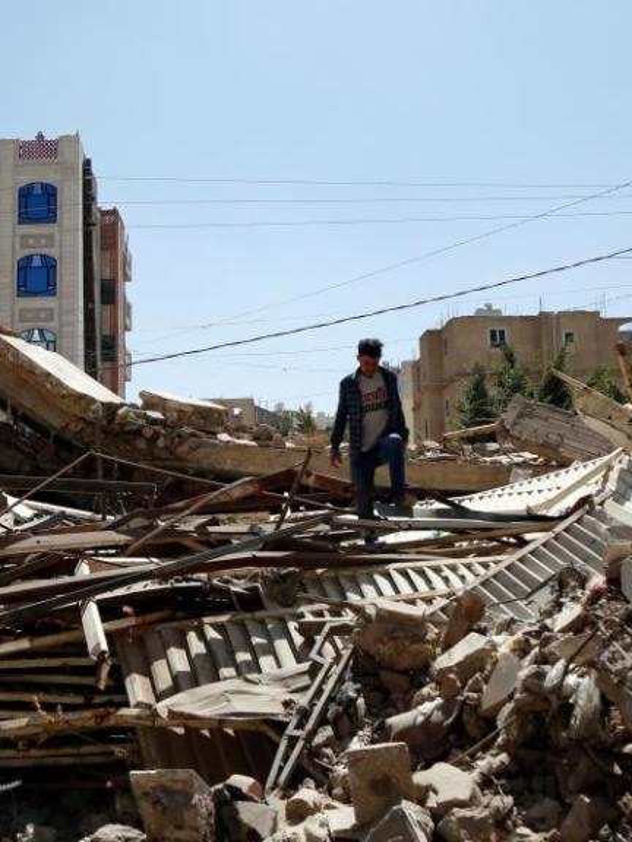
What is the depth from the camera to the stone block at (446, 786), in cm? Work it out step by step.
Opposite edges: (418, 795), (477, 777)
Actual size parallel to the image plane ≈ 20.8 cm
Size in pixels = √((477 − 418)² + (795 − 777)²) = 62 px
Focal length ≈ 940 px
Depth = focal length × actual size / size in pixels = 940 × 20.8 / 62 = 315.4 cm
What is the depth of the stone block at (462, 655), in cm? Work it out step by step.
Opposite edges: (436, 682), (492, 639)
Actual size parallel to the image plane ≈ 27.9 cm
Size in pixels = √((492 − 436)² + (682 − 639)²) = 71 px
Depth = focal length × actual size / size in pixels = 940 × 27.9 / 71 = 369.4 cm
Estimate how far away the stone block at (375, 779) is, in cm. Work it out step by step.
Opposite edges: (371, 744), (371, 824)
Actual size parallel to the image plane ≈ 27.0 cm
Size in pixels = 824 − 744 = 80 px
Depth = focal length × actual size / size in pixels = 940 × 27.0 / 80 = 317.2 cm
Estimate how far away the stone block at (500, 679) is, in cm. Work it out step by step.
Opposite edges: (515, 653), (485, 715)
Actual size parallel to the image plane ≈ 25.0 cm
Size in pixels = √((515 − 485)² + (715 − 653)²) = 69 px
Depth = focal length × actual size / size in pixels = 940 × 25.0 / 69 = 340.6 cm
